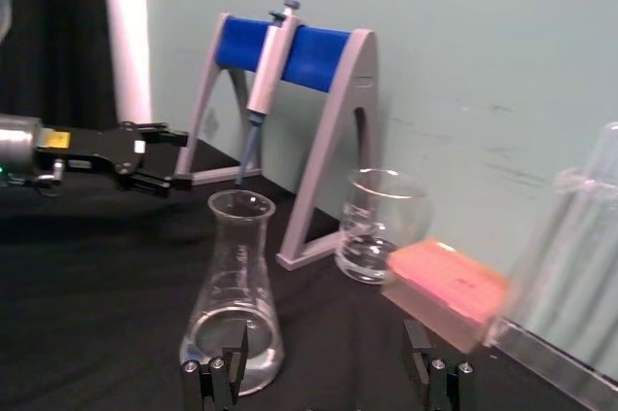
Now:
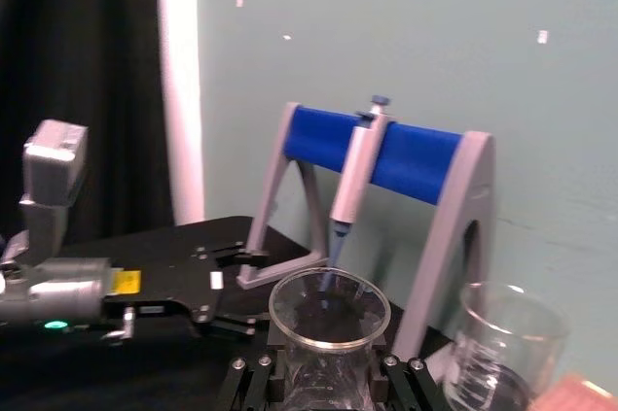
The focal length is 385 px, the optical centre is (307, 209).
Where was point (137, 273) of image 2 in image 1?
[67, 134]
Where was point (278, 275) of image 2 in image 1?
[210, 178]
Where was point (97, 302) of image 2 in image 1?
[29, 151]
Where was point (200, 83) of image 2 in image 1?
[147, 3]
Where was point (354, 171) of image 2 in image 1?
[267, 66]
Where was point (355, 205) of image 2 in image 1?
[268, 98]
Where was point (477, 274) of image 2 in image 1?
[368, 162]
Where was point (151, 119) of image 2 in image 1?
[95, 36]
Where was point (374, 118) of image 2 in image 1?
[285, 18]
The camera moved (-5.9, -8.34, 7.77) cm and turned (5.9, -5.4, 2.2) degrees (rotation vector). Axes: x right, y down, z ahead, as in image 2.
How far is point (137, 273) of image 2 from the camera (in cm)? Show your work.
Match in image 1: (67, 134)
Lens distortion: small
With the camera's turn undone = (67, 134) rotated by (-5.9, 5.4, -2.2) degrees = (116, 185)
Disparity in y = 185 - 273 = -88 px
Pixels from centre = 185 - 209 = -24 px
Depth = (focal length * move down - pixels from centre * move ahead) / disparity = (385 * (-8.34) - (-24) * 7.77) / (-88) = (-3210.9 - (-186.48)) / (-88) = -3024.42 / (-88) = 34.4 cm
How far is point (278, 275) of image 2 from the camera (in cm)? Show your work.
Match in image 1: (210, 178)
Lens distortion: small
With the camera's turn undone = (210, 178) rotated by (-5.9, 5.4, -2.2) degrees = (248, 221)
Disparity in y = 221 - 275 = -54 px
Pixels from centre = 221 - 209 = 12 px
Depth = (focal length * move down - pixels from centre * move ahead) / disparity = (385 * (-8.34) - 12 * 7.77) / (-54) = (-3210.9 - 93.24) / (-54) = -3304.14 / (-54) = 61.2 cm
